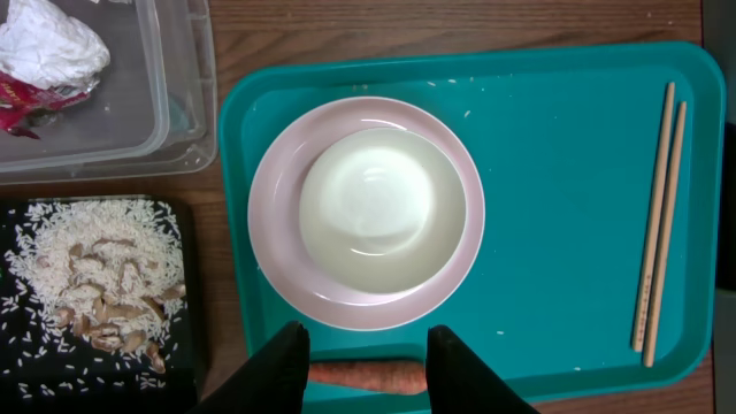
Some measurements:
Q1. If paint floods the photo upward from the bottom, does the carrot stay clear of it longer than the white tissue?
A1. No.

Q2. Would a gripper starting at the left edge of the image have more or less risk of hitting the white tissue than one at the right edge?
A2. More.

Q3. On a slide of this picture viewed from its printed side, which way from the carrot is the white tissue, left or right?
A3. Left.

